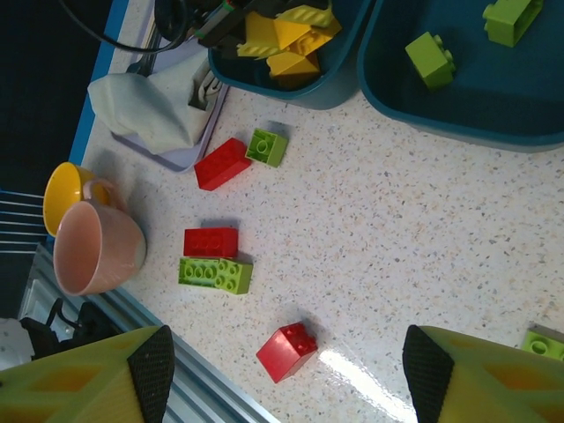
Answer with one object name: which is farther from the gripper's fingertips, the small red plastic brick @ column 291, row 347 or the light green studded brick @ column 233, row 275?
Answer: The light green studded brick.
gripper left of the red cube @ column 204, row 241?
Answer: Nope.
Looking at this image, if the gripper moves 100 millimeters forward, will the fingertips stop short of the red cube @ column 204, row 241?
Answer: Yep.
